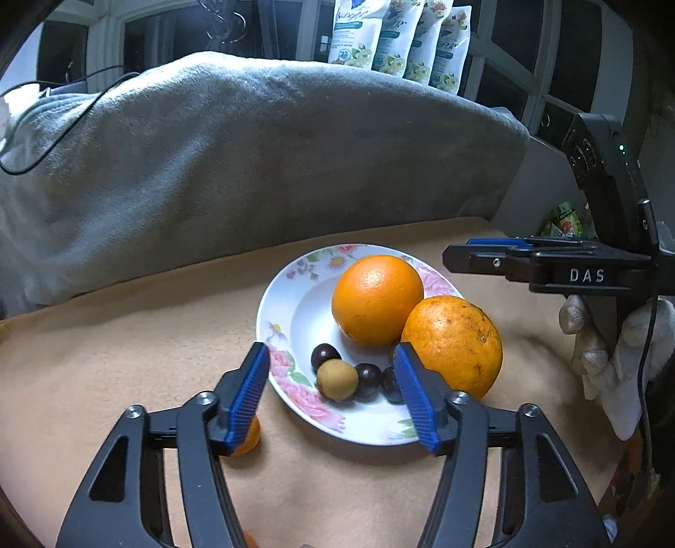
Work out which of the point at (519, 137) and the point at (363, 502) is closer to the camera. The point at (363, 502)
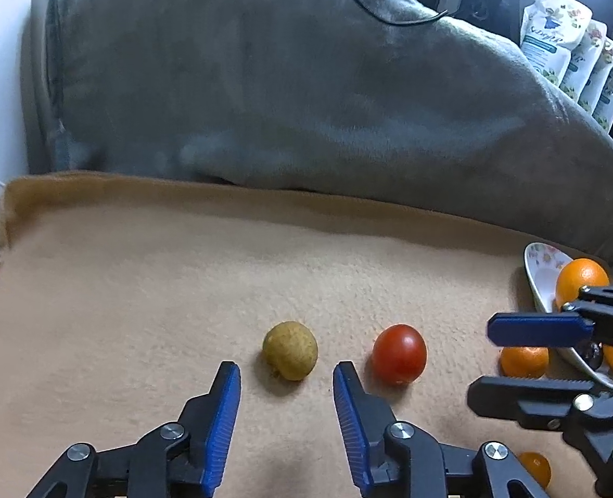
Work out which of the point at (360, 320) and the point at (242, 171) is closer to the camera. The point at (360, 320)
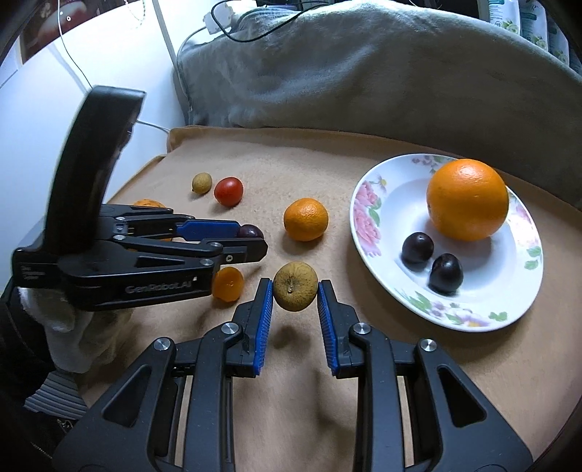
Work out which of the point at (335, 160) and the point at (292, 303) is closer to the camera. The point at (292, 303)
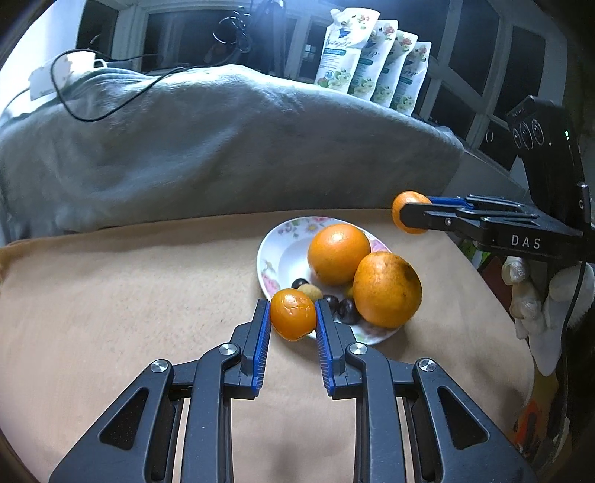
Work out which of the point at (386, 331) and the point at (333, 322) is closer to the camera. The point at (333, 322)
